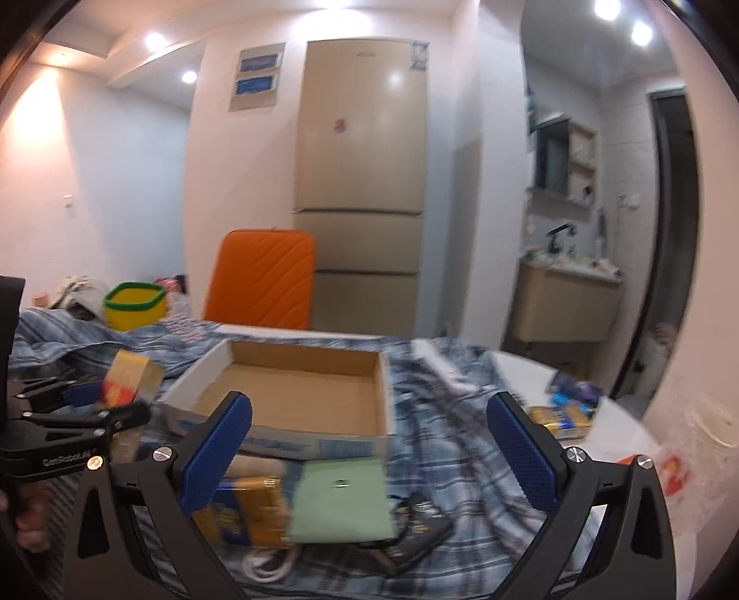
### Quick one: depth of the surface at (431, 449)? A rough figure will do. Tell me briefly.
Somewhere near 268 mm.

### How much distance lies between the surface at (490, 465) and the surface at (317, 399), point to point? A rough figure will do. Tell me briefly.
Approximately 222 mm.

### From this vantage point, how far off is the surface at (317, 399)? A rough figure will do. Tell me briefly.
About 348 mm from the camera.

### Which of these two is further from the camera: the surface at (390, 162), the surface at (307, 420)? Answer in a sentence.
The surface at (390, 162) is farther.

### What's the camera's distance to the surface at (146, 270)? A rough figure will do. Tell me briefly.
2436 mm.

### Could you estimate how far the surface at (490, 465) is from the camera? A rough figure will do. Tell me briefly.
231 mm.

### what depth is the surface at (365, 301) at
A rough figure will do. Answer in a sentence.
The surface at (365, 301) sits about 1184 mm away.

